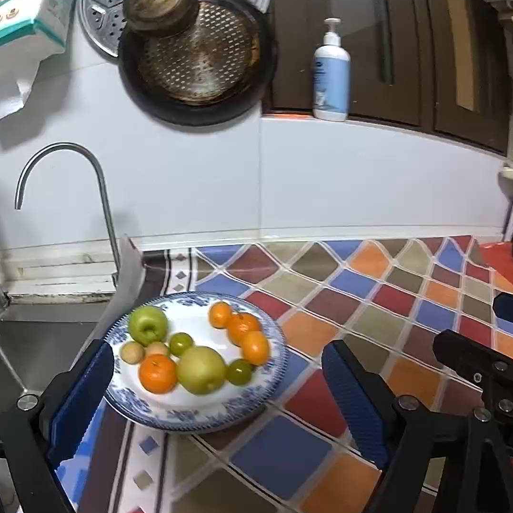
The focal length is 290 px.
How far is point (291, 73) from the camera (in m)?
0.428
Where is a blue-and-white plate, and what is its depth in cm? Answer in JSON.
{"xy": [177, 411], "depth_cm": 25.3}
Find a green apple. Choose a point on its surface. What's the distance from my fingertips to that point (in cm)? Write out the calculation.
Where the fingertips would meet: at (217, 340), depth ~ 13.1 cm
Green apple: at (148, 321), depth ~ 32.4 cm
Ahead = object depth - fingertip depth = 32.4 - 13.1 = 19.3 cm
Right of the fingertips ~ -7.9 cm
Down from the fingertips ~ 3.2 cm
Straight-line distance = sqrt(ahead**2 + right**2 + down**2) = sqrt(19.3**2 + (-7.9)**2 + 3.2**2) = 21.1 cm
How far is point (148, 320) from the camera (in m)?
0.325
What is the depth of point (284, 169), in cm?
44.9
